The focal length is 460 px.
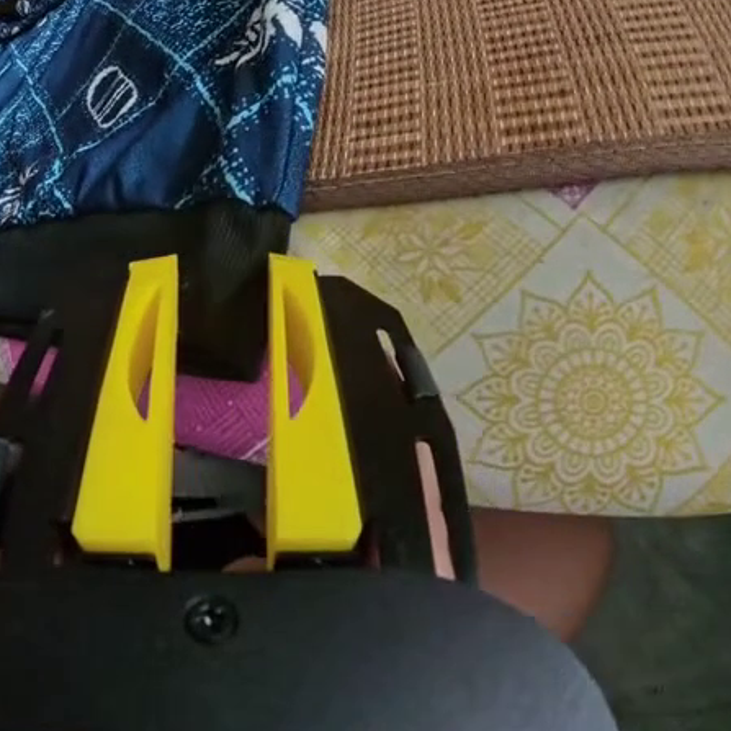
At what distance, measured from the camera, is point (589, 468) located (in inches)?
7.10

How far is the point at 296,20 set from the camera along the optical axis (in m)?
0.23

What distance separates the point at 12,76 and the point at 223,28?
37.9cm

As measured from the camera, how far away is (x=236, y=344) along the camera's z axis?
216 mm

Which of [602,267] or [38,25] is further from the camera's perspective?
[38,25]

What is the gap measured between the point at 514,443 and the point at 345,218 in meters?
0.13

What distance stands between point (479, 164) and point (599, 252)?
0.07m

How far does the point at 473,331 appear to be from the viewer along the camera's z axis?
20.2 centimetres

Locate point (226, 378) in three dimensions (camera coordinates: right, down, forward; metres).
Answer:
(-0.068, 0.008, 0.224)

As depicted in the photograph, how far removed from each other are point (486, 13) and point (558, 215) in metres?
0.13

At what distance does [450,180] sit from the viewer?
208 millimetres

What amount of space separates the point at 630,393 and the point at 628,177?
0.09 meters

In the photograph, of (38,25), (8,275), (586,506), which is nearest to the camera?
(586,506)

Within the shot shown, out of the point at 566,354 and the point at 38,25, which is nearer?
the point at 566,354

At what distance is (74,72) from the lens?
13.79 inches

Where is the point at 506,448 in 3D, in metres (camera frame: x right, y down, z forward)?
(0.058, 0.034, 0.191)

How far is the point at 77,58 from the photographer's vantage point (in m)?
0.35

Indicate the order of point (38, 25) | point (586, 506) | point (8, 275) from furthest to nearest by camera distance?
point (38, 25), point (8, 275), point (586, 506)

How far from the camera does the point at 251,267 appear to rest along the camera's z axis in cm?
21.1

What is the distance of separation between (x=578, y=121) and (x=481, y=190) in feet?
0.19

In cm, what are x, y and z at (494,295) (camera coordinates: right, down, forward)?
(5.6, -2.8, 20.1)

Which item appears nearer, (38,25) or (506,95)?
(506,95)

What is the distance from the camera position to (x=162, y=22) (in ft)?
0.98
